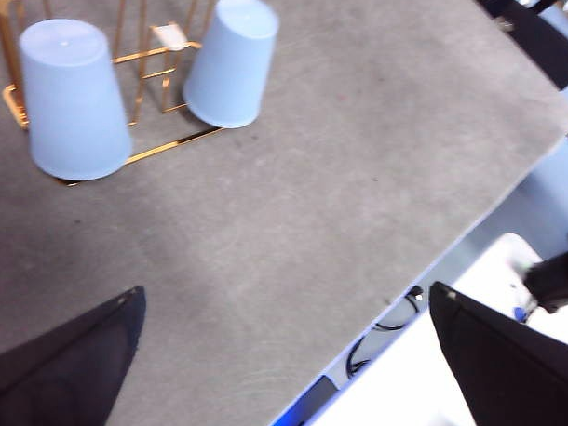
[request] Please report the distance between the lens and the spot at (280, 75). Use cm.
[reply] around 57.5 cm
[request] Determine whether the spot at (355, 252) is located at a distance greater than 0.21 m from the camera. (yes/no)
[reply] yes
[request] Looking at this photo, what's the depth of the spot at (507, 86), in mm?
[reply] around 748 mm
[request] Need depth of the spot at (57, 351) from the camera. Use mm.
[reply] around 90 mm
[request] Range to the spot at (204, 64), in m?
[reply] around 0.416 m
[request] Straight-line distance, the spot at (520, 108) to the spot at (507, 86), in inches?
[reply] around 1.9 in
